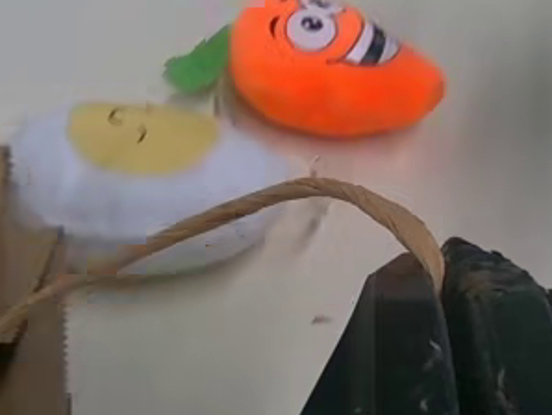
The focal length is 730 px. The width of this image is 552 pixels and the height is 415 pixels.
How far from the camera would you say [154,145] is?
27.0cm

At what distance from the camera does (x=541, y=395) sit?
2.39 inches

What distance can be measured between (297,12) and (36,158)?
12.7cm

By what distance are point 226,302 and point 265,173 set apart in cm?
5.0

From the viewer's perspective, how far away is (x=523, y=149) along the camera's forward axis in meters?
0.356

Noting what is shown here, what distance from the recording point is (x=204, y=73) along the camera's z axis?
35.7 centimetres

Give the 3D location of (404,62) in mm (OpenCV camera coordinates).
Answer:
(57, -65, 321)

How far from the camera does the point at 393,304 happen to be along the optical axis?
2.84 inches

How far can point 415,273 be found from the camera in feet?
0.258

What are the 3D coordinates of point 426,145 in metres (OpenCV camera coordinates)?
(0.073, -0.030, 0.346)

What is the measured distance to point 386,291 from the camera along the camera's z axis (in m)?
0.075

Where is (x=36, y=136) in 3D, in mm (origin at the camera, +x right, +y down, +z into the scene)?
(-85, -26, 278)

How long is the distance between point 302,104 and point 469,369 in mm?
265

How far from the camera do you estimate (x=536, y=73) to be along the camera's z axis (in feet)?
1.323

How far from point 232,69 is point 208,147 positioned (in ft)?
0.261

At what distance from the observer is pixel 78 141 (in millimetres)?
271
